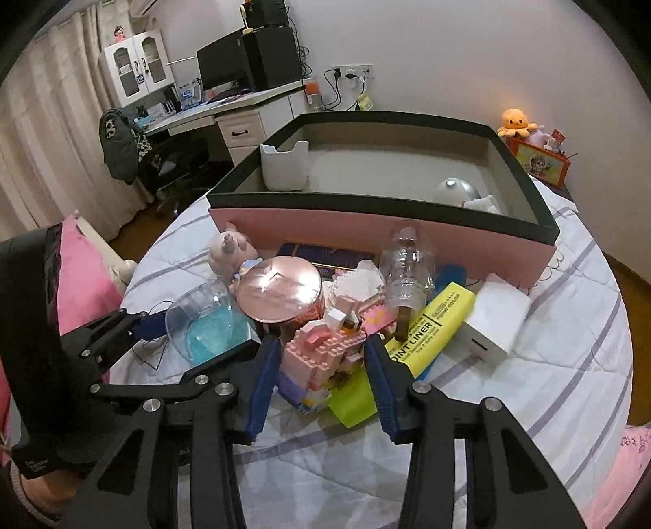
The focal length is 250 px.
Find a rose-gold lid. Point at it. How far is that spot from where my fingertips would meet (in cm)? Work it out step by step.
Where the fingertips would meet: pixel (322, 348), depth ≈ 12.9 cm
Rose-gold lid: pixel (281, 287), depth ≈ 12.6 cm
Forward = object depth - fingertip depth = 12.6 - 12.9 = -0.3 cm
Right of the fingertips ≈ -2.1 cm
Down from the fingertips ≈ -3.2 cm
Distance = √(forward² + right² + down²) = √((-0.3)² + (-2.1)² + (-3.2)²) = 3.8 cm
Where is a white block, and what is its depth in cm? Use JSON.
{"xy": [493, 324], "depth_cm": 12.2}
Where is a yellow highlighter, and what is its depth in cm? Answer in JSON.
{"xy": [439, 320], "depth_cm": 12.4}
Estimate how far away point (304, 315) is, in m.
0.12
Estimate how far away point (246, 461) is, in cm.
11.1
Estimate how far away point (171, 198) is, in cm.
171.8
